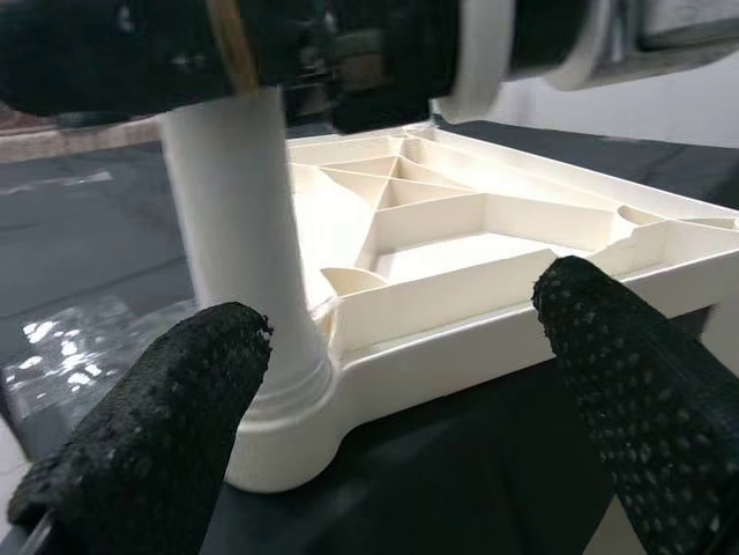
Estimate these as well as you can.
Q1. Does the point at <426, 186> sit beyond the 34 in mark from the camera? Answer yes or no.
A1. no

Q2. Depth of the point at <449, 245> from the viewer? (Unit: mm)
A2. 326 mm

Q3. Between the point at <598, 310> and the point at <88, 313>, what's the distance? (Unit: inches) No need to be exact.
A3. 12 in

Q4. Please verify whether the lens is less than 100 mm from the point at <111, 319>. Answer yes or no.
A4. no

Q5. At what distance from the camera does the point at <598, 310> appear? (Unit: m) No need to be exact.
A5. 0.08 m

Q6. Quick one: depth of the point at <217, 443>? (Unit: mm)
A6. 75 mm

